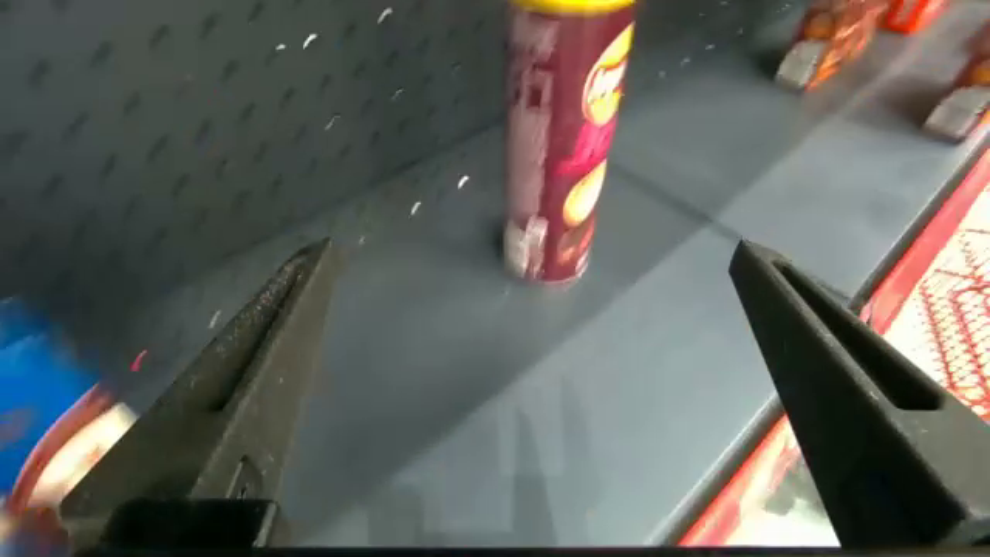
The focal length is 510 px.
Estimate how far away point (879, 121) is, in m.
0.532
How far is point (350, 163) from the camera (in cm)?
34.7
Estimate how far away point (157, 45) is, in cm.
23.6
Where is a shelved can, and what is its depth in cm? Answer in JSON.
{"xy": [568, 33], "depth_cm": 24.2}
